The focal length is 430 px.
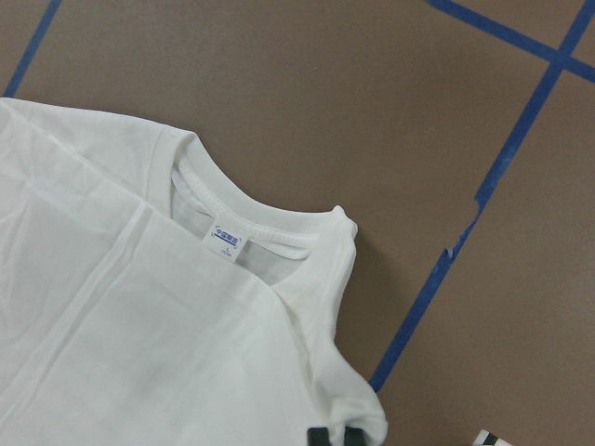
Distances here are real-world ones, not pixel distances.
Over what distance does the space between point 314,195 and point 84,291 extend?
0.21m

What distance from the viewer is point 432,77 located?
1.065 ft

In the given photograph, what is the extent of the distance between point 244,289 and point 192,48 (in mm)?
203

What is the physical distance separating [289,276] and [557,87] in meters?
0.24

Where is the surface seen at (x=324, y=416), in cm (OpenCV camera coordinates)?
(1.2, 8.7, 19.2)

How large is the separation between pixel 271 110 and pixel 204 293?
0.15m

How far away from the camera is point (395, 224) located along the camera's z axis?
32.3 cm

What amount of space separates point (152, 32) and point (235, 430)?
0.32m

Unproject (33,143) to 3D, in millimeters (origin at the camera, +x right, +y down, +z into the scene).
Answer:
(-228, -67, 369)

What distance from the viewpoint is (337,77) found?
33.6cm

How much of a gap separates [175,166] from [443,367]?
0.849 ft

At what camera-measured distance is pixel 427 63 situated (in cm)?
32.6

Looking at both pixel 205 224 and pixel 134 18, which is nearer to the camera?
pixel 205 224

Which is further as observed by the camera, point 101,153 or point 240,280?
point 101,153

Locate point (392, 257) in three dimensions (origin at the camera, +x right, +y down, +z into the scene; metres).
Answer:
(0.071, 0.027, 0.322)

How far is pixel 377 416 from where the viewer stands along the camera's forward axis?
0.17 m

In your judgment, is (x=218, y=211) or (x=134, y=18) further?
(x=134, y=18)

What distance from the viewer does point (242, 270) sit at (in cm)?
33.0

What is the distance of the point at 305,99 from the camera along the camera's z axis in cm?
33.9

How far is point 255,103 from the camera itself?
346mm

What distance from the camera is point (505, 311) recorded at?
0.31 meters
